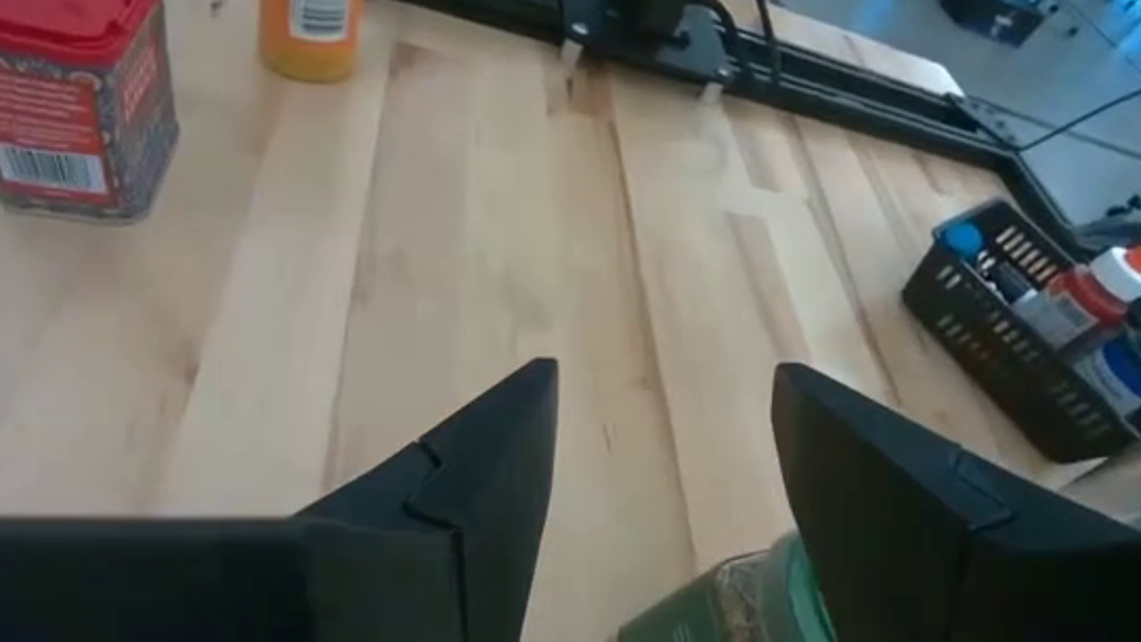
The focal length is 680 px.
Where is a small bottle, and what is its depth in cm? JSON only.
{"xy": [1085, 298], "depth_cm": 36.4}
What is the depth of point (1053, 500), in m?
0.06
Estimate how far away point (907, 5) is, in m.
3.75
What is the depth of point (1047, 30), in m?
4.47
